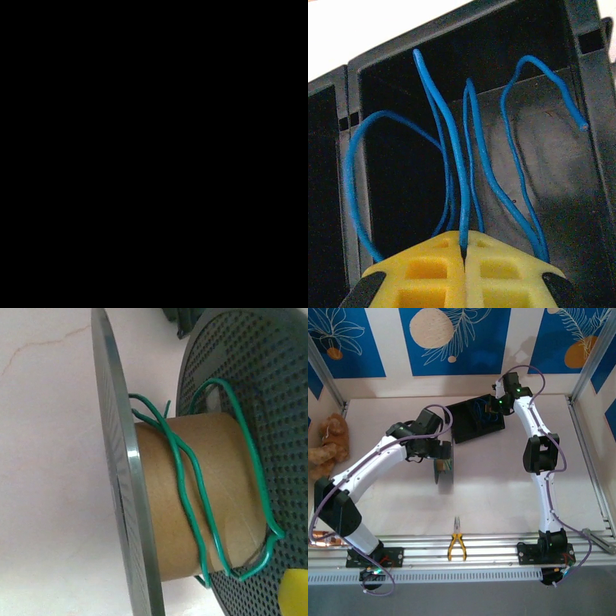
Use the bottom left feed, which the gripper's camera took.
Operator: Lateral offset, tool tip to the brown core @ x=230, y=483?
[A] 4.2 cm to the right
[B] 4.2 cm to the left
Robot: A
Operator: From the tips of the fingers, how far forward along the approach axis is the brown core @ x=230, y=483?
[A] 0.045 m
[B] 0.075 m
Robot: A
